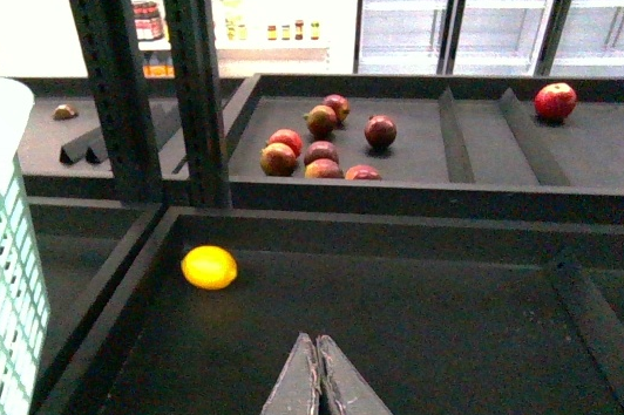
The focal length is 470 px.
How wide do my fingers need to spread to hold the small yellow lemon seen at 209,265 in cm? 8.9
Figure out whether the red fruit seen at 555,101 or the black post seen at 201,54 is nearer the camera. black post
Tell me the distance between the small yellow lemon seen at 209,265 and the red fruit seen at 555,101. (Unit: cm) 109.0
